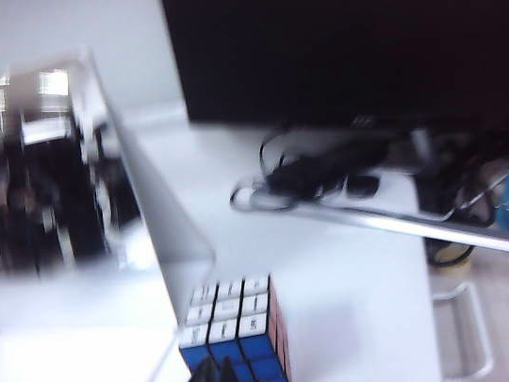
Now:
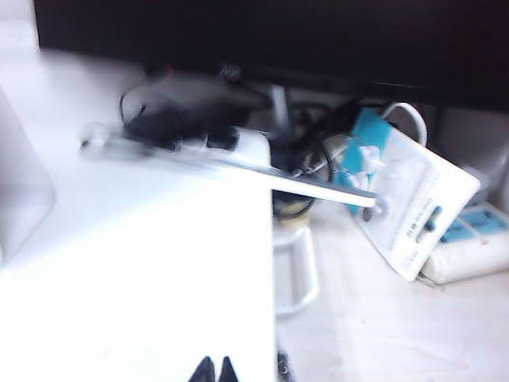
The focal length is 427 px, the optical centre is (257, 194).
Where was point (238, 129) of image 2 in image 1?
[377, 169]
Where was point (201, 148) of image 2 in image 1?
[342, 196]
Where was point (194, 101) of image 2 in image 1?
[329, 143]
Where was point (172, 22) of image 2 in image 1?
[303, 80]
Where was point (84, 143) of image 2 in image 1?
[232, 197]
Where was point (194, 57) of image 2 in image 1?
[327, 109]
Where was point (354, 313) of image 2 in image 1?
out of view
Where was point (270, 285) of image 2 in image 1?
[436, 359]
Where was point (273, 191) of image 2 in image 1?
[426, 239]
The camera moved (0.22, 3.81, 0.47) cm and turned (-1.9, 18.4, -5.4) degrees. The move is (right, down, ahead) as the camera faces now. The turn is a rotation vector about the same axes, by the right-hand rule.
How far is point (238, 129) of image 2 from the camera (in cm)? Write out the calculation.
Match in image 1: (377, 169)
Lens distortion: small
With the camera's turn undone = (377, 169) rotated by (1.9, -18.4, 5.4) degrees = (240, 161)
Parallax in y = 161 - 129 = 32 px
Pixels from centre = 161 - 194 = -33 px
Depth = (focal length * move down - pixels from centre * move ahead) / parallax = (427 * 3.81 - (-33) * 0.47) / 32 = (1626.87 - (-15.51)) / 32 = 1642.38 / 32 = 51.3 cm
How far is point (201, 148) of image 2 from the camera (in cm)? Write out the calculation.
Match in image 1: (342, 196)
Lens distortion: small
With the camera's turn undone = (342, 196) rotated by (1.9, -18.4, 5.4) degrees = (204, 183)
Parallax in y = 183 - 148 = 35 px
Pixels from centre = 183 - 194 = -11 px
Depth = (focal length * move down - pixels from centre * move ahead) / parallax = (427 * 3.81 - (-11) * 0.47) / 35 = (1626.87 - (-5.17)) / 35 = 1632.04 / 35 = 46.6 cm
